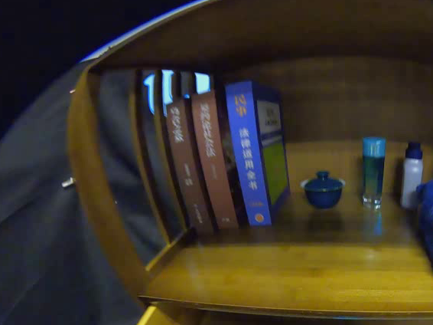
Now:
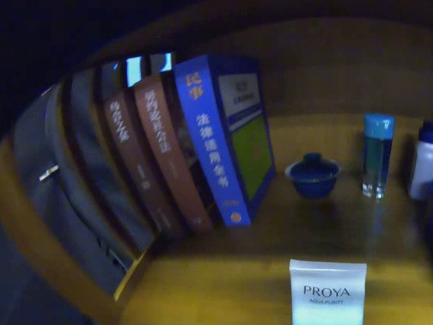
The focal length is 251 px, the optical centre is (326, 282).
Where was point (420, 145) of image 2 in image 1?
[407, 162]
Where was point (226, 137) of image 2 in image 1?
[259, 149]
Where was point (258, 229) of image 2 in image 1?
[277, 228]
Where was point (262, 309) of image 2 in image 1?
[281, 274]
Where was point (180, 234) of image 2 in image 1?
[208, 230]
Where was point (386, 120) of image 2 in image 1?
[379, 141]
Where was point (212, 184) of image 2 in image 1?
[243, 187]
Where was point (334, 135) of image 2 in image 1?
[339, 160]
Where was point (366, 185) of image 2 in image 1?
[366, 197]
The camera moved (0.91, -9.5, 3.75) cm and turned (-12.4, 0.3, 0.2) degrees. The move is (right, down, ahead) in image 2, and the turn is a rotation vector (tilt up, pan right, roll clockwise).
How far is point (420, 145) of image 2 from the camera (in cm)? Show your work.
In image 1: (407, 162)
Lens distortion: too large to triangulate
Estimated depth: about 25.5 cm
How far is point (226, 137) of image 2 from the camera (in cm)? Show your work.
In image 1: (259, 149)
Lens distortion: too large to triangulate
Estimated depth: about 20.1 cm
